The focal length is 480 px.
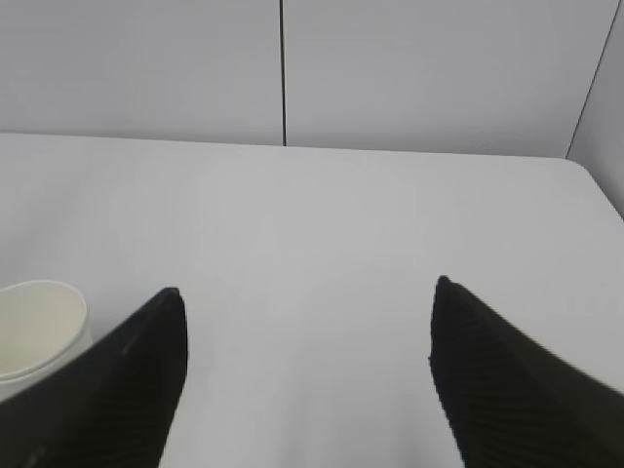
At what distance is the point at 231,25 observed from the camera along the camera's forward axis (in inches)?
21.91

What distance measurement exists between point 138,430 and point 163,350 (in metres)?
0.018

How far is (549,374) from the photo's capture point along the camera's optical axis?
3.02 inches

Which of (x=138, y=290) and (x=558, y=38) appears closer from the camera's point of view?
(x=138, y=290)

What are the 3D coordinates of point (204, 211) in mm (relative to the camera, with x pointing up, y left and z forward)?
(6, 115, 500)

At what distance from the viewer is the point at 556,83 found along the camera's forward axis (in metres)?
0.595

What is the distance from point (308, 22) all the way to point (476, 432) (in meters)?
0.532

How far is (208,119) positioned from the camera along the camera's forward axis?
0.628m

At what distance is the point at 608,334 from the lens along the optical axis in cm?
38.1

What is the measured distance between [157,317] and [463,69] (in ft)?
1.860

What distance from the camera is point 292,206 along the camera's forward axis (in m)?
0.511

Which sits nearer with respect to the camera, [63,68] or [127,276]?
[127,276]

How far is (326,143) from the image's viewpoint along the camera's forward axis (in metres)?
0.647

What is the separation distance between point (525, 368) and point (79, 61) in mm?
635

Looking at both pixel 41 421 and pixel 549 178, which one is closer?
pixel 41 421

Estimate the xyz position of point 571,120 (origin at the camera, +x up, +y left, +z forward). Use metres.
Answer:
(0.124, -0.333, 0.624)

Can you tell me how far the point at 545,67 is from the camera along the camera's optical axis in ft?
1.915
